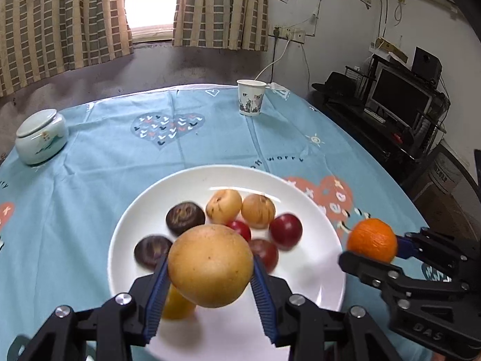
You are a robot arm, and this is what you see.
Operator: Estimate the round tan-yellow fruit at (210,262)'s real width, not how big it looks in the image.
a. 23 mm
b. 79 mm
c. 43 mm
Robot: c
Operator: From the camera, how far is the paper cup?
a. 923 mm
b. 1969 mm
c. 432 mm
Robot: c
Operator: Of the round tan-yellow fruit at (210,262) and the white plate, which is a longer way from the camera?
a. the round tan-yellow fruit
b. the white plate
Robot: b
